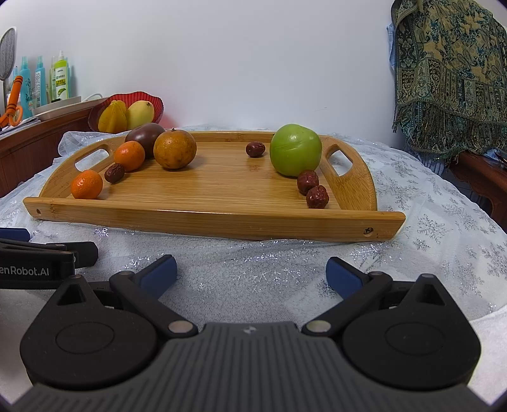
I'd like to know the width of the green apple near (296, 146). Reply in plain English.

Roughly 5.6 cm.

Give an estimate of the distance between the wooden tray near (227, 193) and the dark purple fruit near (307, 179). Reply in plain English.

It's about 7.7 cm.

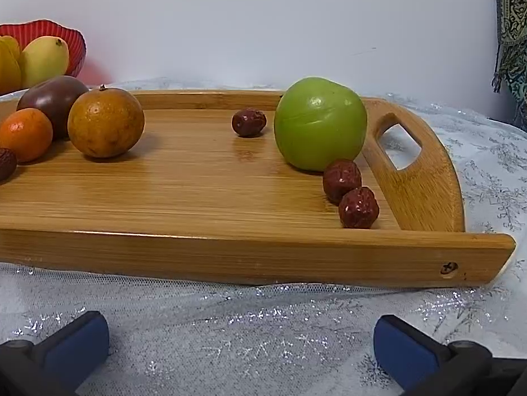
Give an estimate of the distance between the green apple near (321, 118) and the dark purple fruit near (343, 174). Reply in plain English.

It's about 3.9 cm.

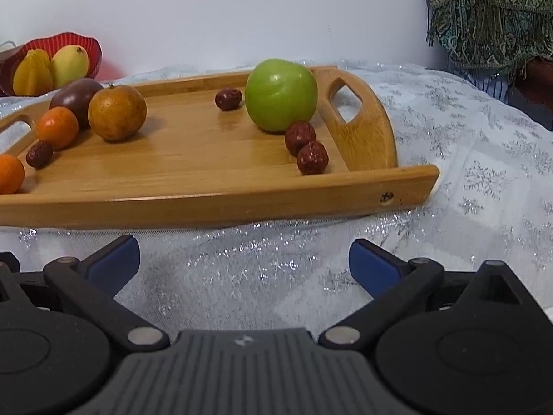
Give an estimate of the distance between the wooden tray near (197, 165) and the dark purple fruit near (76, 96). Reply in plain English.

It's about 17.4 cm.

